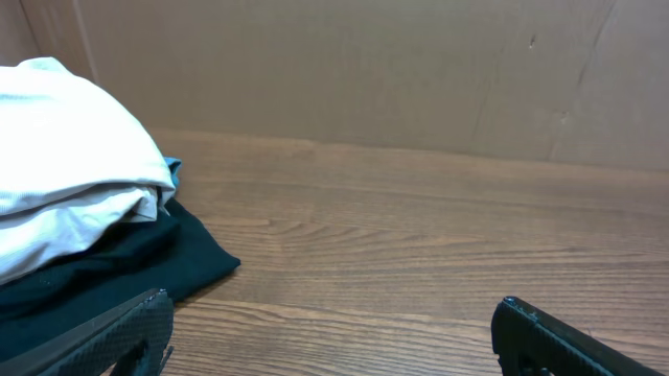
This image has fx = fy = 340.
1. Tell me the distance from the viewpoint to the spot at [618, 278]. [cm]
~36.1 centimetres
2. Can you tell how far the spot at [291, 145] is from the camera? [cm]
~58.9 centimetres
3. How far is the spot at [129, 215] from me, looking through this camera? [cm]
~26.2 centimetres
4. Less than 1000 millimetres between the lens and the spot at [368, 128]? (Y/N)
Y
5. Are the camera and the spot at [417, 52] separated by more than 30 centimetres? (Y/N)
Y
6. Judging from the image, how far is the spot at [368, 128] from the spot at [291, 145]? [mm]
~140 millimetres
